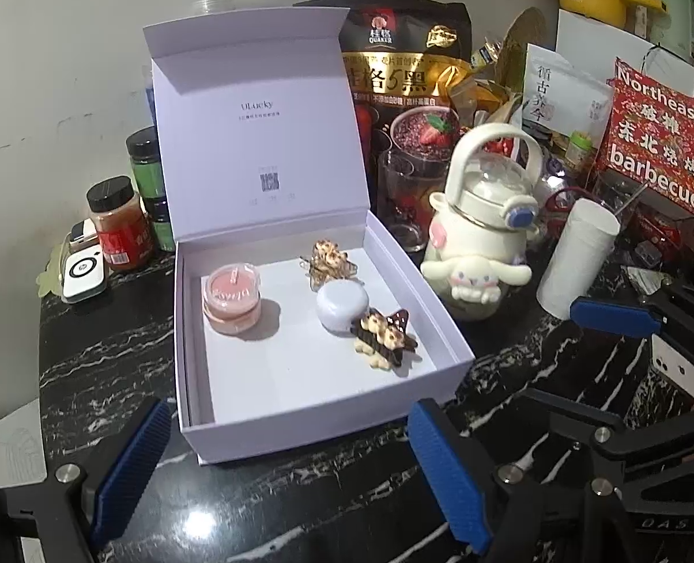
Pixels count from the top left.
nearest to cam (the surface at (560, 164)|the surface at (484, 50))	The surface at (560, 164)
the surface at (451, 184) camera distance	0.29 meters
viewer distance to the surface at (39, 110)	0.30 meters
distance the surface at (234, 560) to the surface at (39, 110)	0.57 meters
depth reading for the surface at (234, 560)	0.18 meters
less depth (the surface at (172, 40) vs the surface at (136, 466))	The surface at (136, 466)
